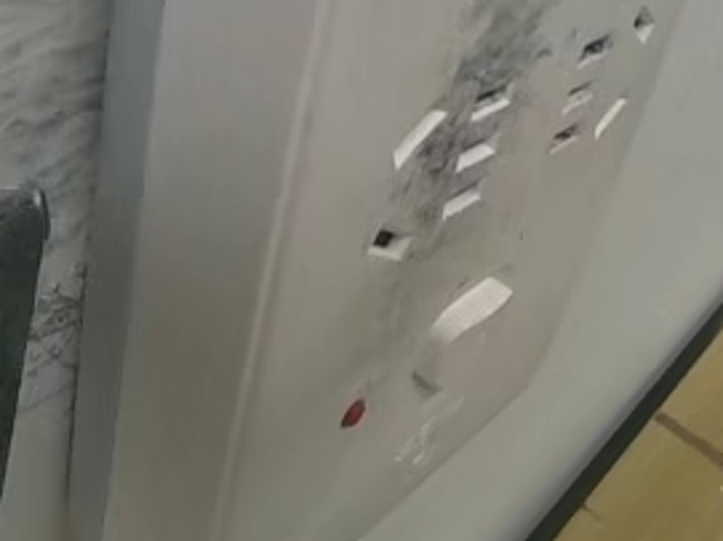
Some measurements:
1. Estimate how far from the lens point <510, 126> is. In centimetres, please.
13.2 centimetres
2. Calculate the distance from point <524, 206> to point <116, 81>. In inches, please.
2.6 inches
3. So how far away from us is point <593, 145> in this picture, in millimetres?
162 millimetres
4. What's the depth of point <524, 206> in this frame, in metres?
0.151 metres
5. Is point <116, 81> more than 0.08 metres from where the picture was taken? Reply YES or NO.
YES
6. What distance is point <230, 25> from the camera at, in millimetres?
94 millimetres
